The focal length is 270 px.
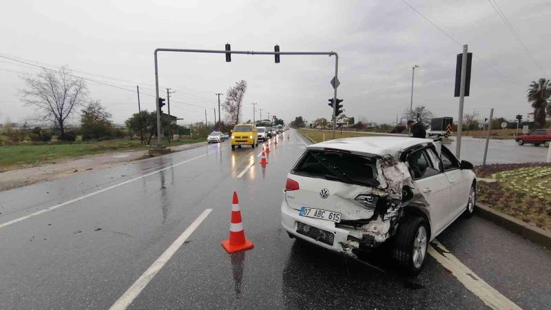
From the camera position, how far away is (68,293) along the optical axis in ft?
9.24

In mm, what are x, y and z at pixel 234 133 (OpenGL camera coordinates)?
(-3404, 1802, -22484)

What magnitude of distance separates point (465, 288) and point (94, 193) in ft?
26.7

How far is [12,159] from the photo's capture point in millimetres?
16094

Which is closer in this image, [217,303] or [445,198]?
[217,303]

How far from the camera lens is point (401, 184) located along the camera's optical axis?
9.77 feet

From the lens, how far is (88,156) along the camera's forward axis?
17.2 m

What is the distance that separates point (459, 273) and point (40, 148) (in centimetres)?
3049

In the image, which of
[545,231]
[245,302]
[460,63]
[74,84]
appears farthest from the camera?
[74,84]

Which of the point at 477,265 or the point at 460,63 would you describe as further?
the point at 460,63

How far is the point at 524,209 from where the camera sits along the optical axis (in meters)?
5.06

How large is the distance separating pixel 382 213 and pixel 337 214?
1.60 ft

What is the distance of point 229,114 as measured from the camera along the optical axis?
7019 centimetres

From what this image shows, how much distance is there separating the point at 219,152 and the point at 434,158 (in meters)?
16.5

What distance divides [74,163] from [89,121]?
32.0 m

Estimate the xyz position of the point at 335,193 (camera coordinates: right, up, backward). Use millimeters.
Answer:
(705, -455, -3166)

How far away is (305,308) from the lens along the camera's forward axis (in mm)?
2582

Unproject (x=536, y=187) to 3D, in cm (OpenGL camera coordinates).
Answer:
(638, -80, -662)

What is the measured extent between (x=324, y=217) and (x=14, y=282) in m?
3.57

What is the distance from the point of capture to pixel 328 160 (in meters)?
3.60

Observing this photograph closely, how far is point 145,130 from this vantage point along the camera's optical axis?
34062mm

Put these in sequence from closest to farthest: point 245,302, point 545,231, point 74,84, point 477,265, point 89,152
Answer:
point 245,302, point 477,265, point 545,231, point 89,152, point 74,84

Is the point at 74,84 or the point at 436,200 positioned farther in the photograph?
the point at 74,84
